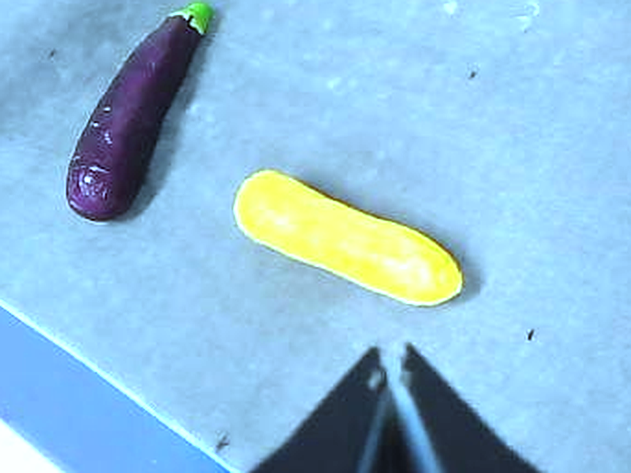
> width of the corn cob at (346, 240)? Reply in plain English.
Probably around 3.5 centimetres.
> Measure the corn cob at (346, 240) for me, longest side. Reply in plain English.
Roughly 13.0 centimetres.
